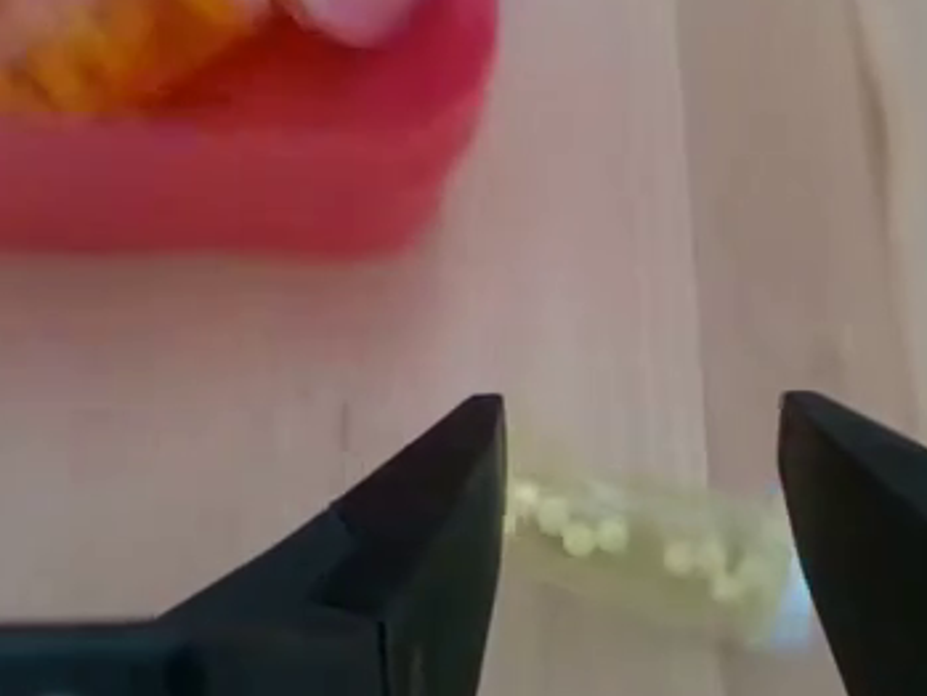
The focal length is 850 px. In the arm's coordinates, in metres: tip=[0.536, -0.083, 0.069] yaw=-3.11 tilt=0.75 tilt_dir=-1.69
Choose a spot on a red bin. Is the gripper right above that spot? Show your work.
Red bin: at (128, 174)
Going straight down, the gripper lands at: (587, 501)
Error right in the picture: about -0.080 m
Error up in the picture: about 0.044 m
Picture right, in the arm's axes = (cos(yaw), sin(yaw)) = (cos(-3.11), sin(-3.11)) = (-1.000, -0.032)
Picture up, in the arm's axes = (-sin(yaw), cos(yaw)) = (0.032, -1.000)
Move = error right * picture right + error up * picture up = -0.080 * (-1.000, -0.032) + 0.044 * (0.032, -1.000) = (0.081, -0.041) m
Target = tip + move = (0.536, -0.083) + (0.081, -0.041) = (0.617, -0.124) m
Length of the move = sqrt(0.081^2 + (-0.041)^2) = 0.091 m
Lined up (within 0.02 m)? 0.091 >= 0.02, so no
